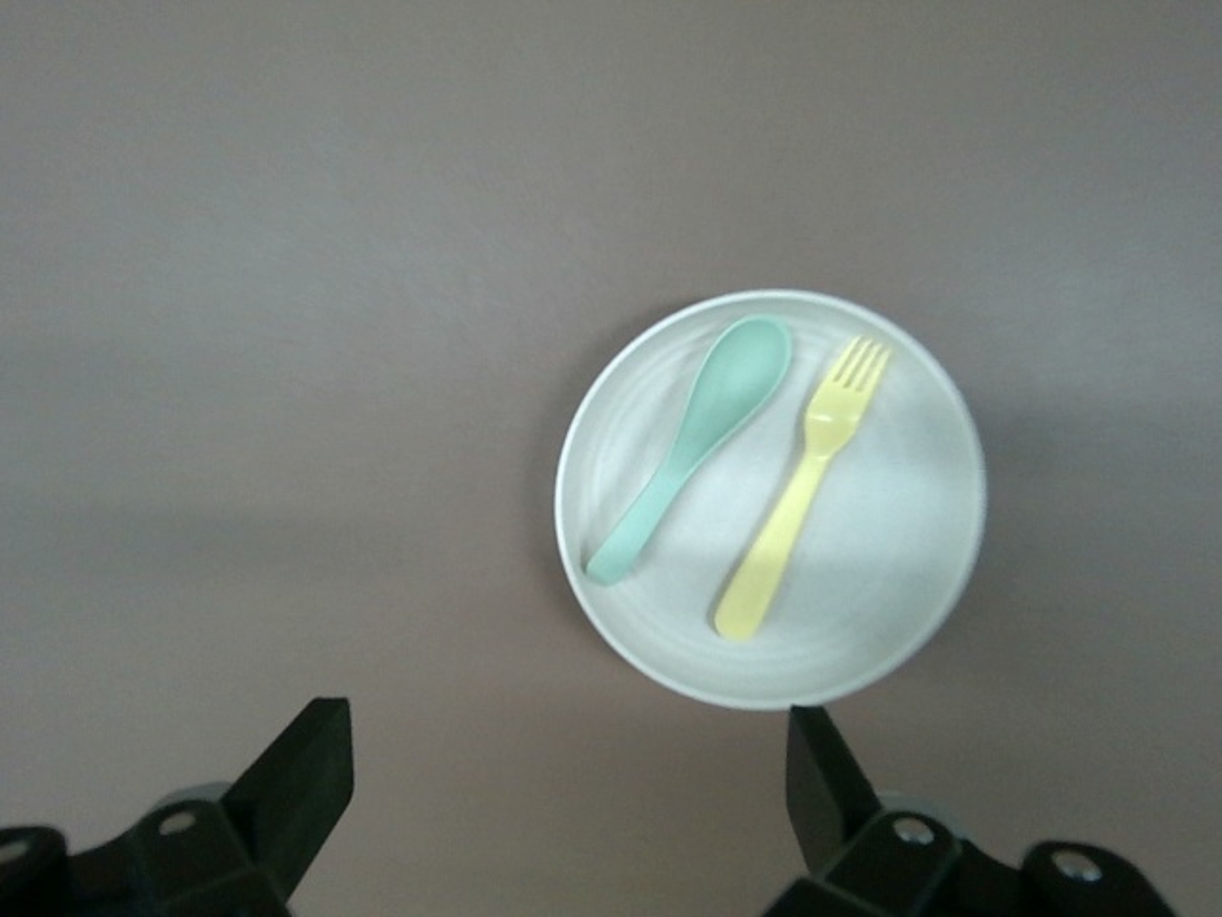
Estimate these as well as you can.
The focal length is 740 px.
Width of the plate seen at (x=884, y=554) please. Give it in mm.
202 millimeters
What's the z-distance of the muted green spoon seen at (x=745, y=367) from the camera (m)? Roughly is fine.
0.34 meters
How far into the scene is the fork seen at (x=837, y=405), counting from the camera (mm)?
352 millimeters
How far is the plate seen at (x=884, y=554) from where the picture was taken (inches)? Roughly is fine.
14 inches
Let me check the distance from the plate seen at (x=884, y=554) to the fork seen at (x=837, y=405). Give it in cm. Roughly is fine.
8 centimeters
